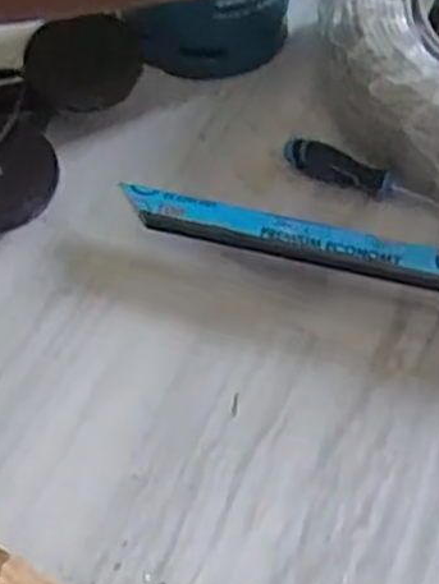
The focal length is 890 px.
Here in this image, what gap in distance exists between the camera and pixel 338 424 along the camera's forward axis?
2.385 ft

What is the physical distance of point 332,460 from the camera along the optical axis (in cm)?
71.4

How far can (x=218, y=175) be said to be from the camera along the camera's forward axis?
88.5 centimetres

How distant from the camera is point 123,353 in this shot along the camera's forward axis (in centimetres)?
73.5

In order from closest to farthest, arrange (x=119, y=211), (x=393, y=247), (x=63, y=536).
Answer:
1. (x=63, y=536)
2. (x=393, y=247)
3. (x=119, y=211)

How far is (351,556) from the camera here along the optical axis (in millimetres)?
674

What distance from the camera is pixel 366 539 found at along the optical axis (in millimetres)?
682

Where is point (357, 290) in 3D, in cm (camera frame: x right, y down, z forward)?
(13.0, -0.2, 83.1)

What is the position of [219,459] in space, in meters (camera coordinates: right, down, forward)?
(0.000, 0.130, 0.715)

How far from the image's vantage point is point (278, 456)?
2.335 ft

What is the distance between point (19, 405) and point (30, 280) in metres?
0.127

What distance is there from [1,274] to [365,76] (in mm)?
392

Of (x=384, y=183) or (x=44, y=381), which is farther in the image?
(x=384, y=183)

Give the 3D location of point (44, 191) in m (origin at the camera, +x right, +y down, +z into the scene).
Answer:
(-0.168, -0.097, 0.850)

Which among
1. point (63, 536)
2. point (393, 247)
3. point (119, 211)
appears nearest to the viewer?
point (63, 536)

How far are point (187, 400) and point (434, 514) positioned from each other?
0.687 feet

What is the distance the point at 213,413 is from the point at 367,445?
12.6 cm

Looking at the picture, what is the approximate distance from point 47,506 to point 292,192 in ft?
1.283

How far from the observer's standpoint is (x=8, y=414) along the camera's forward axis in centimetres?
71.1

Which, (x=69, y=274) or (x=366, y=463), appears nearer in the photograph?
(x=366, y=463)

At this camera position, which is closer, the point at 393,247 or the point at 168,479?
the point at 168,479

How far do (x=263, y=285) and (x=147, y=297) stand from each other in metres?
0.109

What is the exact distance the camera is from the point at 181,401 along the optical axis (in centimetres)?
72.9
